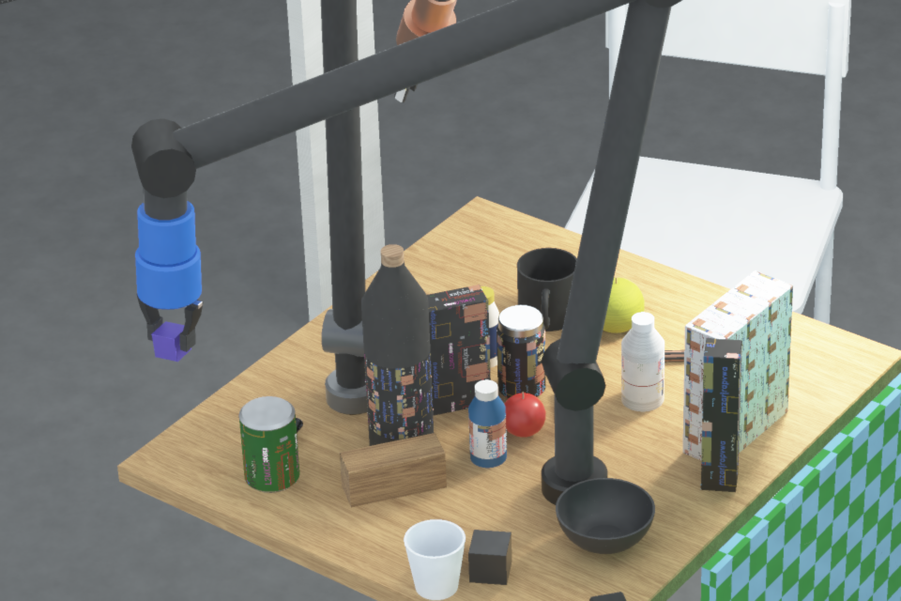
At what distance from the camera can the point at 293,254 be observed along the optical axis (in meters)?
5.77

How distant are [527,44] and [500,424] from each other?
270.8cm

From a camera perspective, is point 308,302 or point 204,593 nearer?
point 204,593

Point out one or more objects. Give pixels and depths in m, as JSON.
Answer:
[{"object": "cup", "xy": [435, 557], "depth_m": 3.599}]

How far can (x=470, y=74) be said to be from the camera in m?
6.34

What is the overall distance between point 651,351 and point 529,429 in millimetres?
196

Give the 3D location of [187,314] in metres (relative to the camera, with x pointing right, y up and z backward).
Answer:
(-0.318, -0.016, -3.502)

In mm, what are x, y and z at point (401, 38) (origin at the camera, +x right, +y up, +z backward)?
(-67, 357, -3951)

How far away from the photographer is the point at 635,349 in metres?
3.92

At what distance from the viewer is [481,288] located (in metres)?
4.03

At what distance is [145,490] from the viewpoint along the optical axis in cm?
389.4

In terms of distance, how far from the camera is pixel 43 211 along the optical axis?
592.9 cm

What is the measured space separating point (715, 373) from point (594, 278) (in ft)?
0.73

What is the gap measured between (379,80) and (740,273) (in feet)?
5.12

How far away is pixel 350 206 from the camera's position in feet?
12.55

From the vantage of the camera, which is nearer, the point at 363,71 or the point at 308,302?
the point at 363,71

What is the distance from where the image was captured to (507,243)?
14.201 feet

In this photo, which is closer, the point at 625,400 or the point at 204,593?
the point at 625,400
